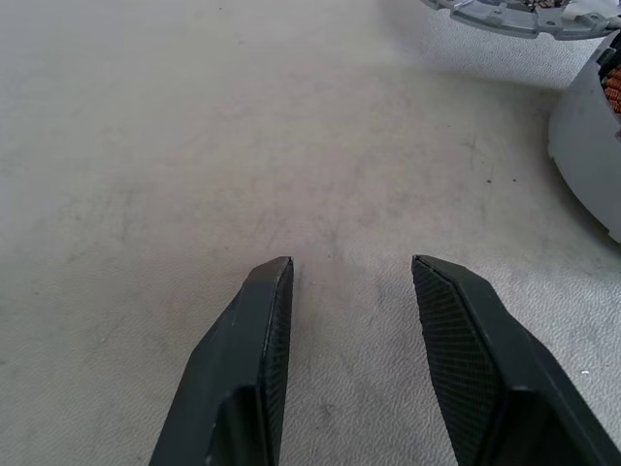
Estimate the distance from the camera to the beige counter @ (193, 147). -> 12.6 centimetres.
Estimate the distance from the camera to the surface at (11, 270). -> 10.1 centimetres.
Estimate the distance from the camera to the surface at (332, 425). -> 8.5 centimetres.
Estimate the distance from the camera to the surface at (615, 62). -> 12.6 centimetres.
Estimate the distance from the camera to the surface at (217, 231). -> 11.1 centimetres.
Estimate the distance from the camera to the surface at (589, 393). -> 9.3 centimetres.
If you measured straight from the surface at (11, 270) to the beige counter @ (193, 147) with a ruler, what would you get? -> 6.2 centimetres.
